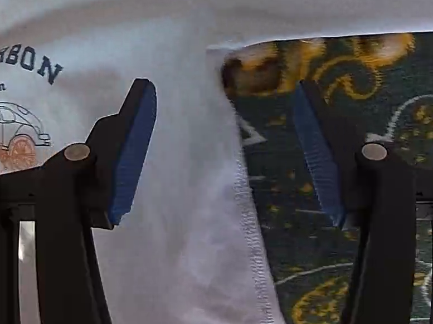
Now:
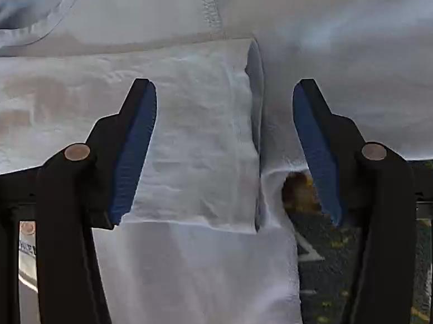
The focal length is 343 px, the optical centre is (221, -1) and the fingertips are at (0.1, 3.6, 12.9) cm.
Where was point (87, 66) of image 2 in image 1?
[53, 7]
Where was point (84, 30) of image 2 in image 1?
out of view
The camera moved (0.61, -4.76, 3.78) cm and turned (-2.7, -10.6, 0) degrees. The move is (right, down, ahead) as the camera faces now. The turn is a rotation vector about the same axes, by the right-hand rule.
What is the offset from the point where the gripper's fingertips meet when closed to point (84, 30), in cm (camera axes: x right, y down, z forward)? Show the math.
In image 1: out of view, so can't triangulate
Estimated depth ≈ 18.0 cm
Right of the camera ≈ -7.7 cm
Down from the camera ≈ 1.7 cm
From the fingertips = (right, down, depth) - fingertips = (-7.7, 1.7, 18.0) - (0.1, 3.6, 12.9) = (-7.8, -1.9, 5.1) cm
Would the fingertips close on that exact spot? no
